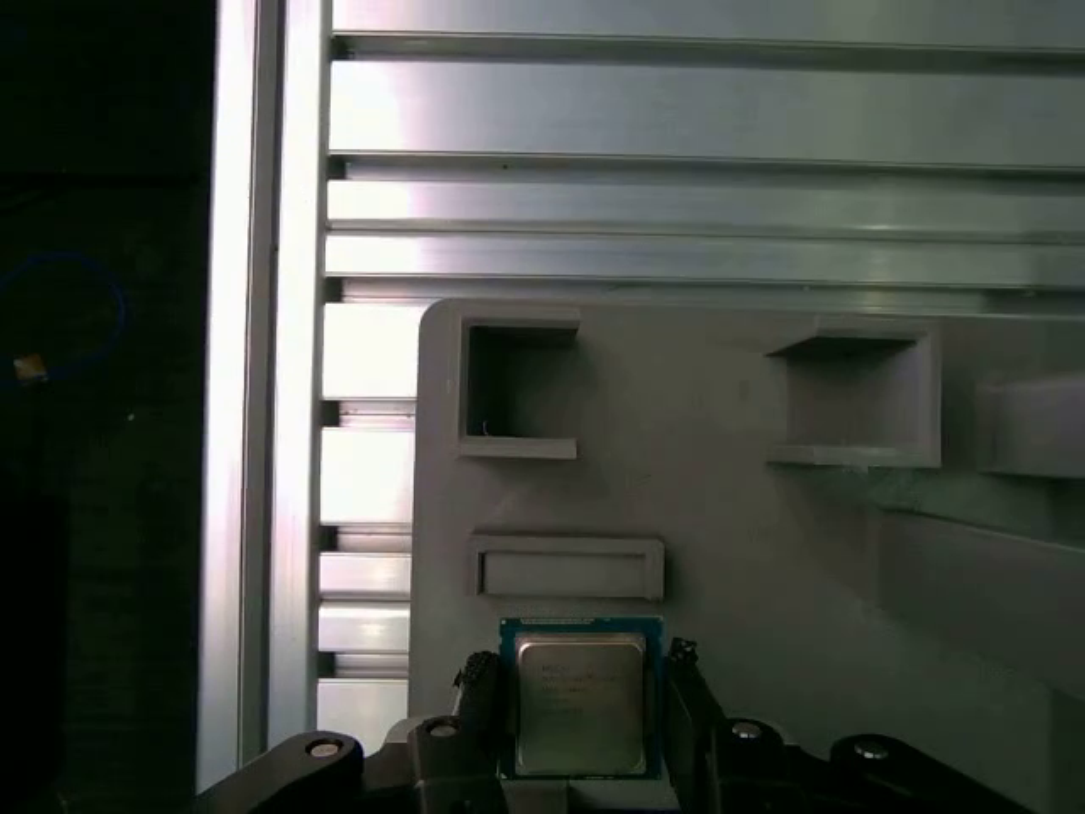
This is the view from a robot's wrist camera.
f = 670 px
Is the grey plastic block at (514, 567) more than 3 cm in width? Reply YES or NO.
Answer: NO.
If the grey plastic block at (514, 567) were picked up and set down at the grey fixture block at (865, 377), which way would it have moved across the image: left or right?
Answer: right
In the photo, compared with the grey plastic block at (514, 567), is the grey fixture block at (865, 377) down or up?
Answer: up
